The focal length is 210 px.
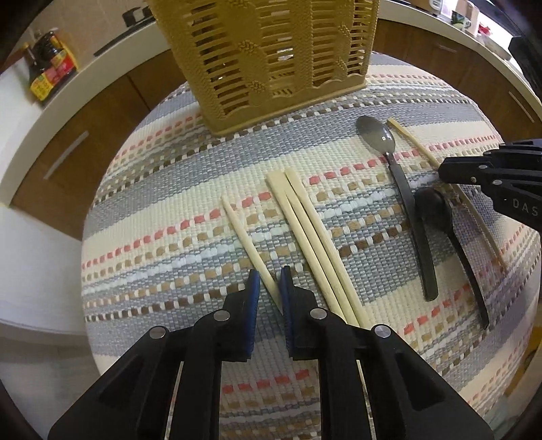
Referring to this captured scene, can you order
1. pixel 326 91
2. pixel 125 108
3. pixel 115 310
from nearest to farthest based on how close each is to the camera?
pixel 115 310 → pixel 326 91 → pixel 125 108

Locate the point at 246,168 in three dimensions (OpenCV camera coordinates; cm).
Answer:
(-2.0, -4.4, 16.1)

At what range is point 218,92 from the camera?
0.136 metres

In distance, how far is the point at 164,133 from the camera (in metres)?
0.193

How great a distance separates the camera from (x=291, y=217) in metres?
0.141

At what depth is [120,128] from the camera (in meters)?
0.253

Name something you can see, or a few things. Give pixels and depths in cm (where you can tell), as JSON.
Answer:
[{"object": "single pale chopstick", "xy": [246, 240], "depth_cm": 14.1}, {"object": "striped woven mat", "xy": [189, 189], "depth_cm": 16.3}, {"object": "tan slatted utensil basket", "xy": [267, 57], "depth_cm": 11.9}, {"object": "white countertop", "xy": [111, 57]}]

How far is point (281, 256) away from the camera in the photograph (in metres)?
0.135

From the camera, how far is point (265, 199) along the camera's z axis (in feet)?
0.492

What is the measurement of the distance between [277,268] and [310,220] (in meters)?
0.039

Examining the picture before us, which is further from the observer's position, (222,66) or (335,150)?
(335,150)

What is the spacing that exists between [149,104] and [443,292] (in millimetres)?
428

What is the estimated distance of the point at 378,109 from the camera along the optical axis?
17.0 centimetres

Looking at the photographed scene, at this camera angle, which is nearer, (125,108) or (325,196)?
(325,196)

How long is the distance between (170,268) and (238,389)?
0.333ft

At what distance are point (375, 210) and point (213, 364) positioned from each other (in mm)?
137

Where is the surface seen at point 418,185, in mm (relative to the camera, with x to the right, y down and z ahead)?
(122, -32, 139)

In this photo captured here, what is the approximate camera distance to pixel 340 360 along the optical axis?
5.2cm
